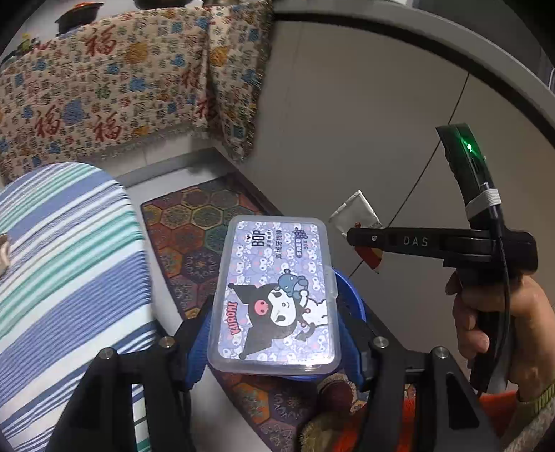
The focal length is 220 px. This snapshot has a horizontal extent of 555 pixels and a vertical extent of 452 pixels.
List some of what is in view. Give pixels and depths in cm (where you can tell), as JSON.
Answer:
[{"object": "striped table", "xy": [62, 265]}, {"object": "plastic box", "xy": [277, 293], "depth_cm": 9.9}]

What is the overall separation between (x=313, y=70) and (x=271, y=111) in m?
0.212

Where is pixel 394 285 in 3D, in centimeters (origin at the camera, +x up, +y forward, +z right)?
(-15.1, 49.6, 30.8)

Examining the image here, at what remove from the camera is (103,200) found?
0.218m

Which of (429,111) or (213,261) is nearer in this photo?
(429,111)

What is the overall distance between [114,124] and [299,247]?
0.909 metres

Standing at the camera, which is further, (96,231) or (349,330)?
(96,231)

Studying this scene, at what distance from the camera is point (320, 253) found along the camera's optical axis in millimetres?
117

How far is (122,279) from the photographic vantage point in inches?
6.26

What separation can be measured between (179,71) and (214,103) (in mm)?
213

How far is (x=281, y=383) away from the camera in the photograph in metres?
0.497

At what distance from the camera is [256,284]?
10.2 cm

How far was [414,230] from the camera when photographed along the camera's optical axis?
4.40 inches

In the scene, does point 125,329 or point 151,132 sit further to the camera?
point 151,132

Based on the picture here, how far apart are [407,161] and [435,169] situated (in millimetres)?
64

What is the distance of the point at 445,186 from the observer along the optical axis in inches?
12.90

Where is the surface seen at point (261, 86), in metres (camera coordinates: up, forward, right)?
(0.457, 0.607, -0.049)

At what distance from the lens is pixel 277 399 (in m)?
0.461
